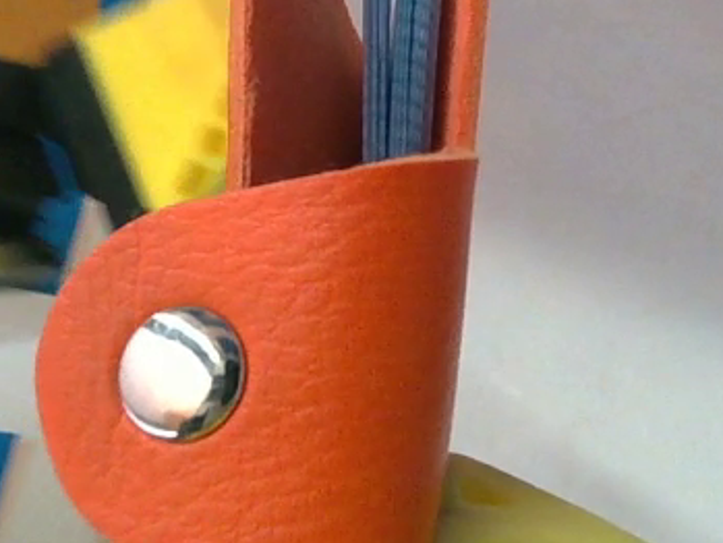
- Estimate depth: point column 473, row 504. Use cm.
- 8cm
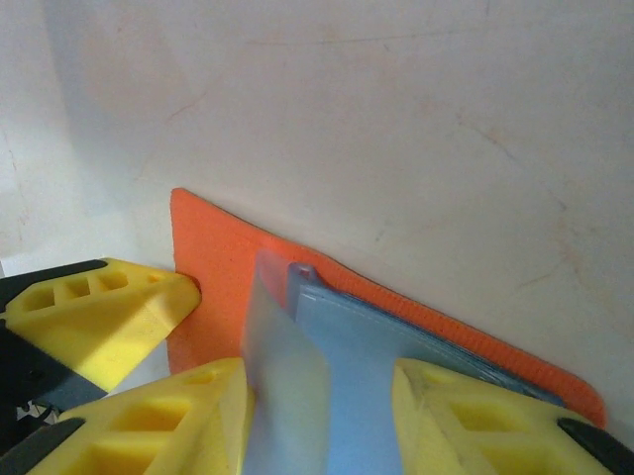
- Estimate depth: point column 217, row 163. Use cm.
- 13cm
